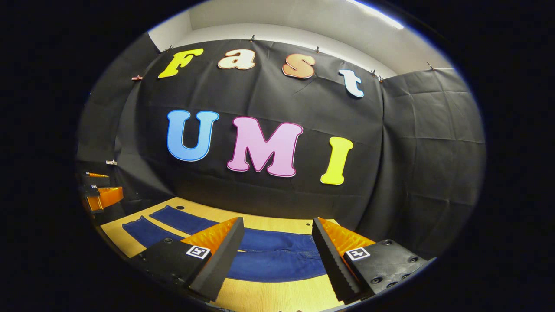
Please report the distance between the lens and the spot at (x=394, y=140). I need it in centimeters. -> 73.8 cm.
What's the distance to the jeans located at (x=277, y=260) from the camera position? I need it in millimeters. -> 382 mm.
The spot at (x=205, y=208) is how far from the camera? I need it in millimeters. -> 725 mm.
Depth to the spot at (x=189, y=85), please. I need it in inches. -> 23.4 in.
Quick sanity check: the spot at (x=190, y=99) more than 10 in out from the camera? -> Yes.
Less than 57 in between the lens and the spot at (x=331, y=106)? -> Yes.
